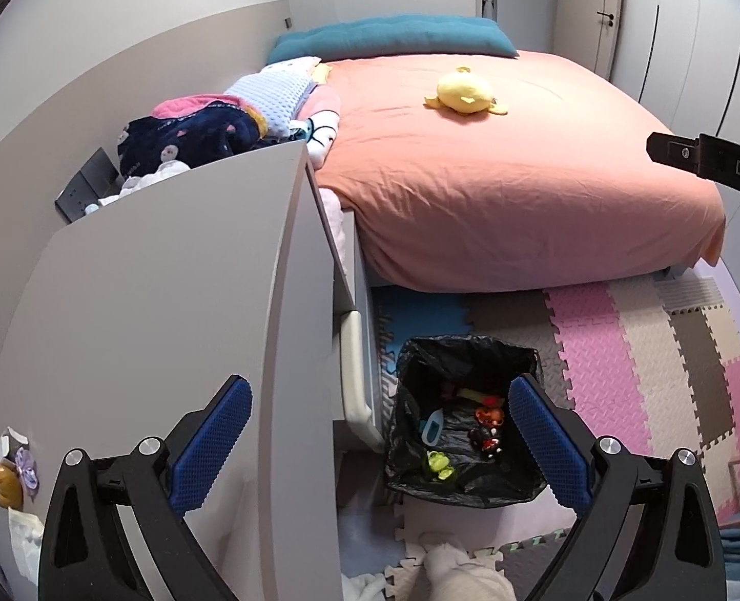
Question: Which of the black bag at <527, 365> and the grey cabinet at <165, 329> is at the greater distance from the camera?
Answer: The black bag.

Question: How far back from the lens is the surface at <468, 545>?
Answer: 60.7 centimetres.

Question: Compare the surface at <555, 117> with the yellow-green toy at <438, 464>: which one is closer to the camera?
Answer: The yellow-green toy at <438, 464>.

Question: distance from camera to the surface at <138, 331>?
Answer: 18.2 centimetres.

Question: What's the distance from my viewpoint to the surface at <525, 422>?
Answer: 9.2 centimetres.

